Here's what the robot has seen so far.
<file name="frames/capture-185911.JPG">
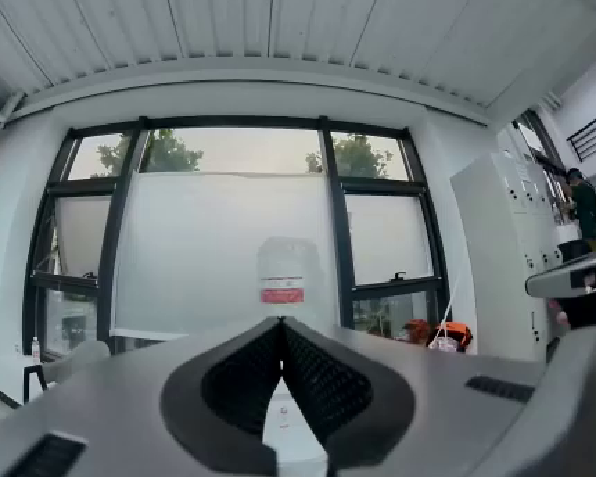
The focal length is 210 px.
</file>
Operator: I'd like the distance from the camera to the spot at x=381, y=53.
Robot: 4.3 feet
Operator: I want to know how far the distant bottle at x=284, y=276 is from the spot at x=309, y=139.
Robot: 4.6 feet
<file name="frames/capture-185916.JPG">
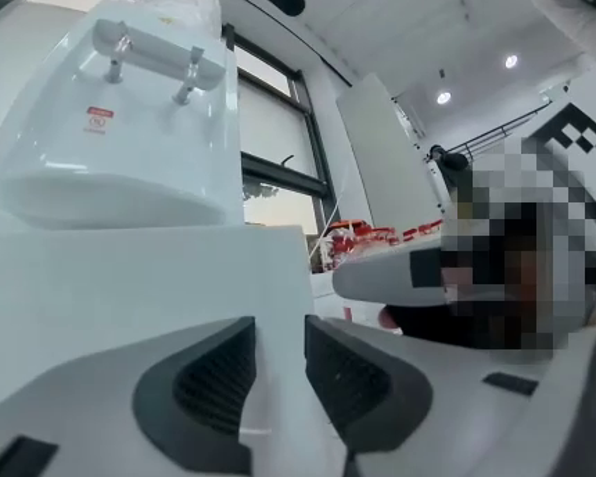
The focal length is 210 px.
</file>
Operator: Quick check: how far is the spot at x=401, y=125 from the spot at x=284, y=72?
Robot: 4.7 feet
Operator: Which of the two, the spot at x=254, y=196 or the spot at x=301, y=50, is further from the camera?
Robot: the spot at x=301, y=50
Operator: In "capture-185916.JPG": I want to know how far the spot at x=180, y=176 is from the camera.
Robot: 0.7 feet
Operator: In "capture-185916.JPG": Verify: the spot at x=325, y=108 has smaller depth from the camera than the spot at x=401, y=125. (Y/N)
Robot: N
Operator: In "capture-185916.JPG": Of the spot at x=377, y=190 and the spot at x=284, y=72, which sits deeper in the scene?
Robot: the spot at x=284, y=72
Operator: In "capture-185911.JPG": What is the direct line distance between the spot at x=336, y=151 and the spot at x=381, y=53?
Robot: 3.2 feet
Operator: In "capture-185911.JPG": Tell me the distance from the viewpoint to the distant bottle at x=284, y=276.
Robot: 2.6 feet
